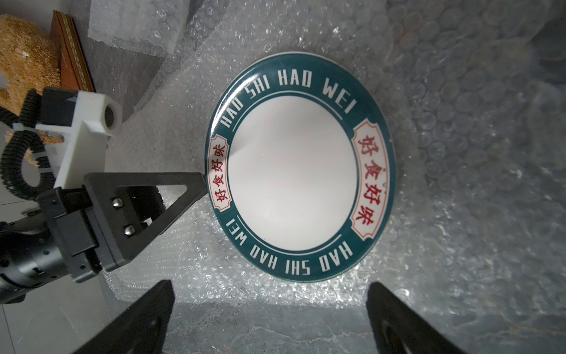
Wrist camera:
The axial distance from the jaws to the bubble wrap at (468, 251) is 3.0 centimetres.
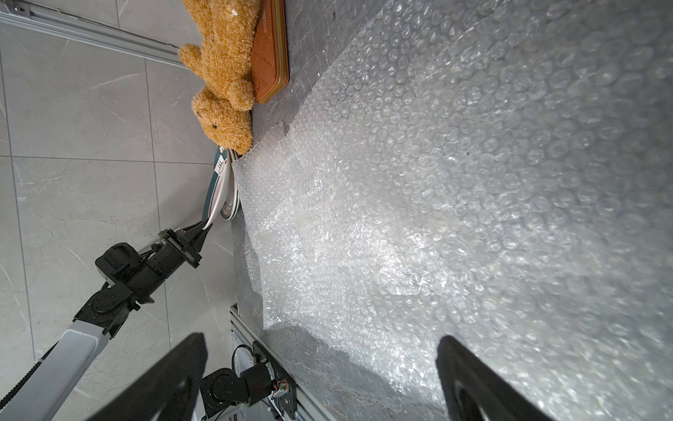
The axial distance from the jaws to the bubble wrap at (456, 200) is 11.5 centimetres.
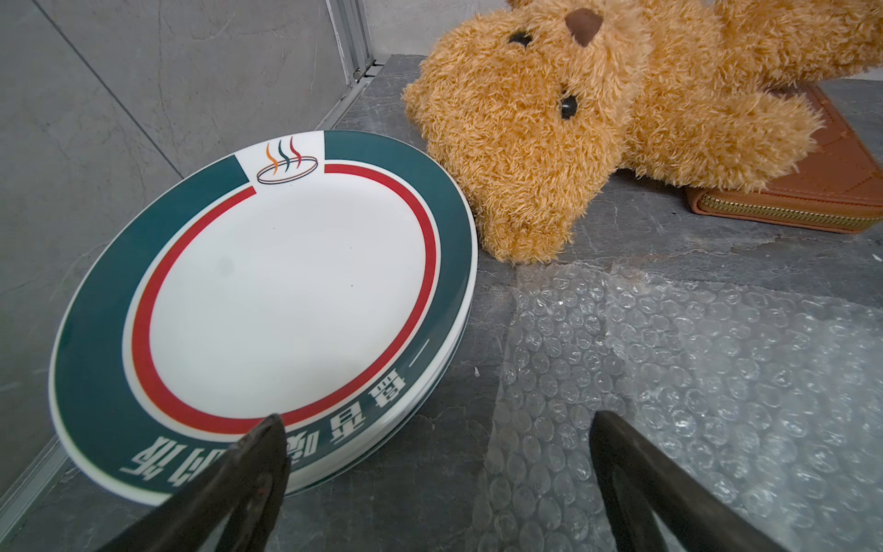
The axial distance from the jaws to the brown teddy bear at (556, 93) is 10.9 centimetres.
